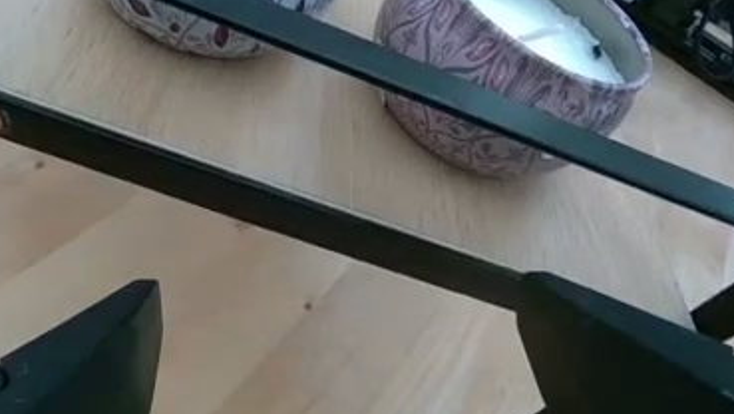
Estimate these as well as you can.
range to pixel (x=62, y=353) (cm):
7.3
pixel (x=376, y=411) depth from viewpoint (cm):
28.4
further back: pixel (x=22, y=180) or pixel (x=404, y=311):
pixel (x=404, y=311)
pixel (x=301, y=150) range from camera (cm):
13.8
